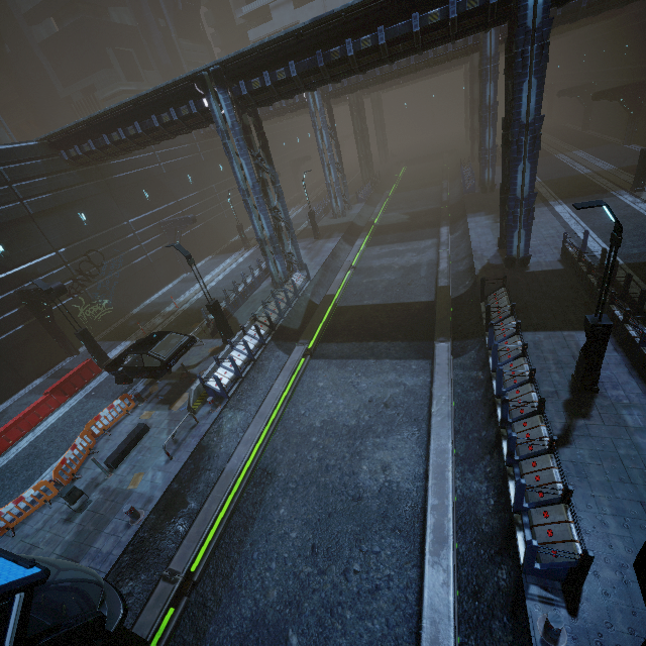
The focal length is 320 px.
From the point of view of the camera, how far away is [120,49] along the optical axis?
41.1 metres

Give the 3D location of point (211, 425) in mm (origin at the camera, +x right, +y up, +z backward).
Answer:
(-4346, -3992, -12586)

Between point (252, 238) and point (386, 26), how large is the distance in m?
24.5

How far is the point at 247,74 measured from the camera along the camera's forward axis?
15227mm

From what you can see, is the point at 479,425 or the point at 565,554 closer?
the point at 565,554

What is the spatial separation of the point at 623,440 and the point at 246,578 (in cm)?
1055

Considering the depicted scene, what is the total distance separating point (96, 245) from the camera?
75.7 feet

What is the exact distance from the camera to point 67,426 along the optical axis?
14.8 m

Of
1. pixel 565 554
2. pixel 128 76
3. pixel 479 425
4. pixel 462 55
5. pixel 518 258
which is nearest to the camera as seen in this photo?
pixel 565 554

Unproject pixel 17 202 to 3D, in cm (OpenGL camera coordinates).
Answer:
(-1799, 711, -1903)

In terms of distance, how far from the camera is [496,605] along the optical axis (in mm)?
6836

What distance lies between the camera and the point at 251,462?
11656mm

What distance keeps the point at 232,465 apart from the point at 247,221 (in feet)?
115

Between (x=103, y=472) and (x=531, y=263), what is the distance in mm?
21152

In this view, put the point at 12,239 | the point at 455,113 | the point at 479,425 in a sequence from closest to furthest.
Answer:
1. the point at 479,425
2. the point at 12,239
3. the point at 455,113

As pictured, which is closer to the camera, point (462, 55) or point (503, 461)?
point (503, 461)

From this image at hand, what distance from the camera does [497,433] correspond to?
9.52 meters

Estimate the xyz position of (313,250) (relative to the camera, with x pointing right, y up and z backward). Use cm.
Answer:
(-80, 600, -2686)

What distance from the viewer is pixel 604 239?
16844mm

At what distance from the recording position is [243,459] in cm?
1120

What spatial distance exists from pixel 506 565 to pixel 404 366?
785 centimetres

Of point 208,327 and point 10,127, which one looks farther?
point 10,127

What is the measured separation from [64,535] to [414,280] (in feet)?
64.9
